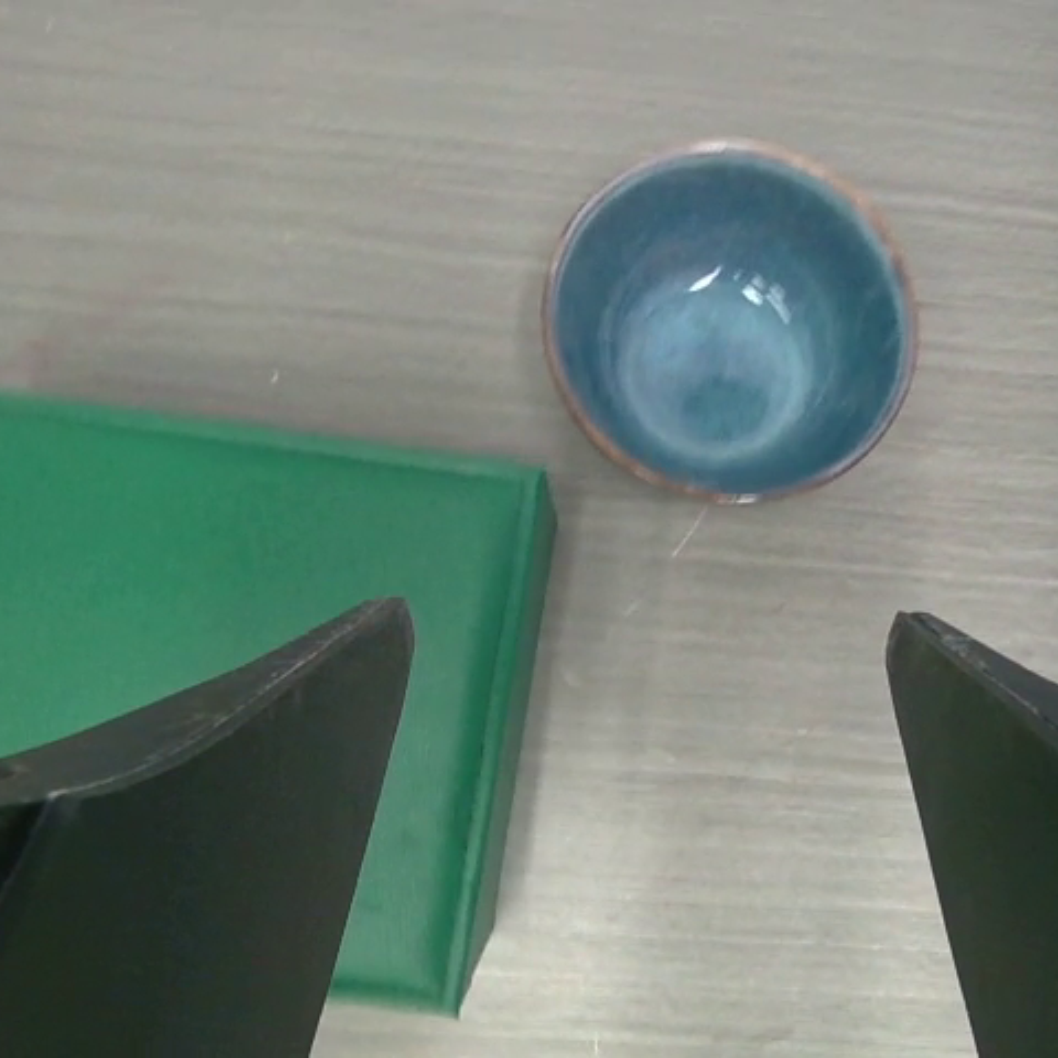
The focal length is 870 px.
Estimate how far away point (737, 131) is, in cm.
40.6
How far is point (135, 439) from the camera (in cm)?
27.3
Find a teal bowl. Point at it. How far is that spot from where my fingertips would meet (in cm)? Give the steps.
Where the fingertips would meet: at (644, 632), depth ≈ 14.9 cm
Teal bowl: at (732, 307), depth ≈ 37.9 cm
Forward = object depth − fingertip depth = 37.9 − 14.9 = 23.0 cm
Right of the fingertips ≈ 3.5 cm
Down from the fingertips ≈ -11.5 cm
Distance = √(forward² + right² + down²) = √(23.0² + 3.5² + (-11.5)²) = 26.0 cm
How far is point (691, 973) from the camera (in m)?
0.343
